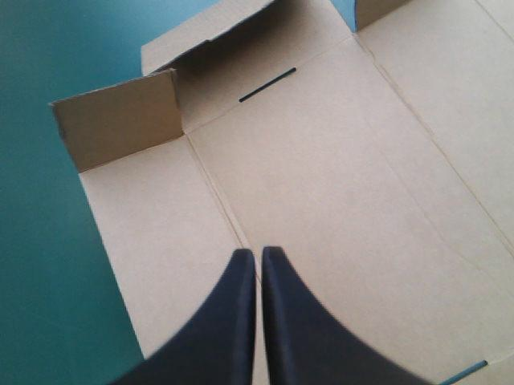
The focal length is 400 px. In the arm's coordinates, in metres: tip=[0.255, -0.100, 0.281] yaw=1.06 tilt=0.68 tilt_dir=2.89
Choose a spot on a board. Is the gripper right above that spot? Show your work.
Board: pixel (337, 184)
Going straight down, the gripper lands at: (311, 285)
Offset right in the image ≈ 0.027 m
Offset up in the image ≈ 0.081 m
Image right, in the arm's axes = (cos(yaw), sin(yaw)) = (cos(1.06), sin(1.06)) = (0.489, 0.872)
Image up, in the arm's axes = (-sin(yaw), cos(yaw)) = (-0.872, 0.489)
Move = offset right × image right + offset up × image up = 0.027 × (0.489, 0.872) + 0.081 × (-0.872, 0.489) = (-0.057, 0.063) m
Goal = tip + move = (0.255, -0.100) + (-0.057, 0.063) = (0.198, -0.037) m
Length of the move = √((-0.057)² + 0.063²) = 0.085 m
Lined up (within 0.02 m)? 0.085 ≥ 0.02, so no
